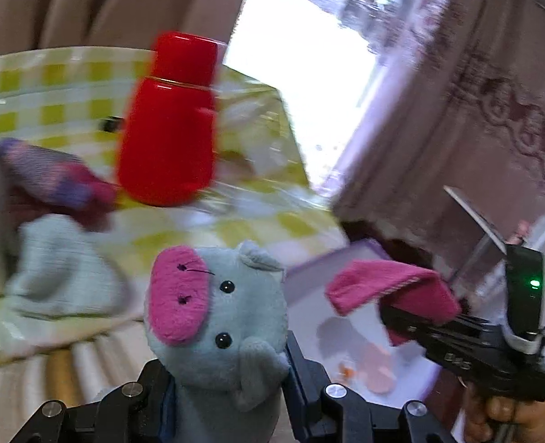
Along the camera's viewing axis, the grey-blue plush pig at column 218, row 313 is 8.3 cm out.
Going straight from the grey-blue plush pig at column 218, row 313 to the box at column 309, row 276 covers 30.8 cm.
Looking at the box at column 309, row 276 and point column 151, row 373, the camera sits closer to point column 151, row 373.
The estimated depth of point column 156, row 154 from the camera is 31.2 cm.
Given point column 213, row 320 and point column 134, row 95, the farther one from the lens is point column 134, row 95.
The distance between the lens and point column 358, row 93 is 128.5 cm.
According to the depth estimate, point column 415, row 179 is 164.4 cm from the camera.
